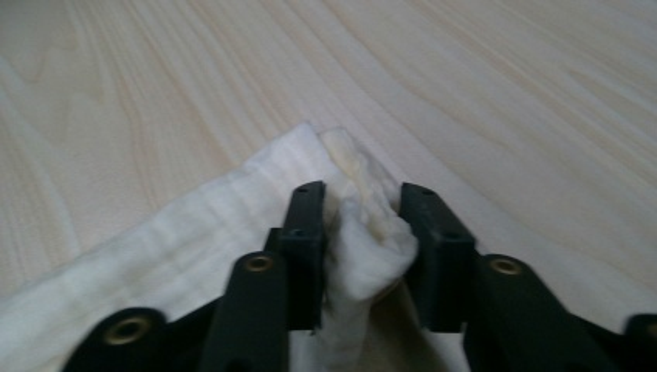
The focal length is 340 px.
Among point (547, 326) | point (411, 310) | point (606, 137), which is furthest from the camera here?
point (606, 137)

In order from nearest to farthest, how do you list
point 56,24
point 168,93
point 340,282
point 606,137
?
point 340,282 → point 606,137 → point 168,93 → point 56,24

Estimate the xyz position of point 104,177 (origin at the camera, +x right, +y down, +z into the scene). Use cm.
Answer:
(-8.8, -0.3, 13.2)

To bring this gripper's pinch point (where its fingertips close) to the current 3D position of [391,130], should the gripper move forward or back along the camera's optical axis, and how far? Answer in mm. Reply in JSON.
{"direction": "forward", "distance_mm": 19}

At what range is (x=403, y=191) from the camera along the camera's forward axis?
3.63 inches

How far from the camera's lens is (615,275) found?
104 millimetres

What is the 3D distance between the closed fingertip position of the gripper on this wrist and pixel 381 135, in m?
0.034

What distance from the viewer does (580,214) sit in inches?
4.43

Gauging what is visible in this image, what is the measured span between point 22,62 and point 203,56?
91 millimetres

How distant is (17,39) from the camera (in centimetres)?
17.1

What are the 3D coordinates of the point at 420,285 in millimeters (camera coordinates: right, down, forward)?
(21, 23, 76)

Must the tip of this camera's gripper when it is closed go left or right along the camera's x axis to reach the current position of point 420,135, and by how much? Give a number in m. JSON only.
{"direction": "right", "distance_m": 0.027}

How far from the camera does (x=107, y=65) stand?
6.22 inches

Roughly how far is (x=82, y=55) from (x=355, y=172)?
0.154 metres

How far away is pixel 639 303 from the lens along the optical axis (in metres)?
0.100

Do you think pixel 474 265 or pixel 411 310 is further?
pixel 411 310

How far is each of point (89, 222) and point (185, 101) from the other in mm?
61

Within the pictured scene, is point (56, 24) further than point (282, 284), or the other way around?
point (56, 24)

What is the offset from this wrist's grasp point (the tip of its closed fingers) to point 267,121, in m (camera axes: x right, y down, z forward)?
(-0.034, -0.033, 0.025)

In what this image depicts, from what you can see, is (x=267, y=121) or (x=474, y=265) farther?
(x=267, y=121)

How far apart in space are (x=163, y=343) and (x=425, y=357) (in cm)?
7.5

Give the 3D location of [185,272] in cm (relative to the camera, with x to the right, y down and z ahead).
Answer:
(-3.9, 2.4, 9.3)

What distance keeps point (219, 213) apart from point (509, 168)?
3.98 inches

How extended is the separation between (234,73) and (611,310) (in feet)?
0.529

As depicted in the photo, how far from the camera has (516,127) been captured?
128mm

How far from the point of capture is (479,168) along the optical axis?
0.401 ft

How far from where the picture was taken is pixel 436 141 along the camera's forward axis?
12.8cm
